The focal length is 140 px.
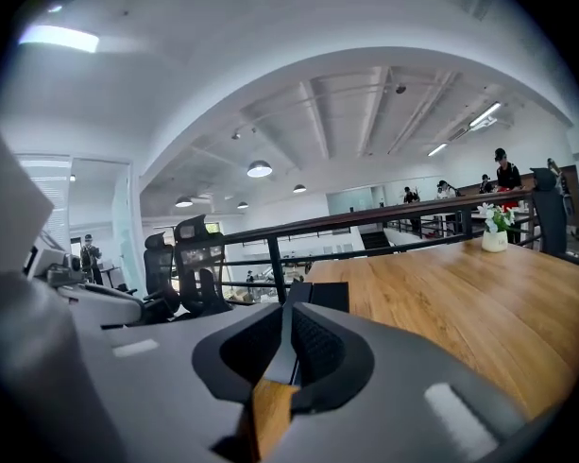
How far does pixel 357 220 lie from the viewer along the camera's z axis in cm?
72.9

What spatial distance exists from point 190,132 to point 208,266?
1.44 meters

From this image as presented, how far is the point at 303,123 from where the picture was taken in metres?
3.35

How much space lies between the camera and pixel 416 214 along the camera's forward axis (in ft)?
2.04

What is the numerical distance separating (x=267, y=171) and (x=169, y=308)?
2.78 m

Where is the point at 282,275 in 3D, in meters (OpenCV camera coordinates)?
(-0.047, 0.314, 0.989)

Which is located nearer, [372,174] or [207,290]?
[207,290]

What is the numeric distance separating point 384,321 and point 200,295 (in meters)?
1.08

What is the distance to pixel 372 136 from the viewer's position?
3862mm

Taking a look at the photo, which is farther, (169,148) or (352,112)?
(352,112)

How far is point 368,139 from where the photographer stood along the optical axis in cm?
397.7

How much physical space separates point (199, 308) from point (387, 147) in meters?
6.90

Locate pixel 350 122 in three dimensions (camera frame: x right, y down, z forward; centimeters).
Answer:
(178.9, -317.0, 339.4)

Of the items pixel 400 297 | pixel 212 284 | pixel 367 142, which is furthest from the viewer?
pixel 367 142

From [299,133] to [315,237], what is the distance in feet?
14.11

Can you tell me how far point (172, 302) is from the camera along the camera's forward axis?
41.46 inches

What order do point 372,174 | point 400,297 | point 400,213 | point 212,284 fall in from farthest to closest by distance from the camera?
point 372,174, point 212,284, point 400,213, point 400,297

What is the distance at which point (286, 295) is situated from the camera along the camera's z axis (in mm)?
988

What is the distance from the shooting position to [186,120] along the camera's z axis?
3.553ft

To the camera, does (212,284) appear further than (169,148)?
No

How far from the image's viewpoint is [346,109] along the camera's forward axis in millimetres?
2861

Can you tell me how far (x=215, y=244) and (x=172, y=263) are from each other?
32.42 inches

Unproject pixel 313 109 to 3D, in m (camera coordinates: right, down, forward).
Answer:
(0.567, -2.878, 2.749)
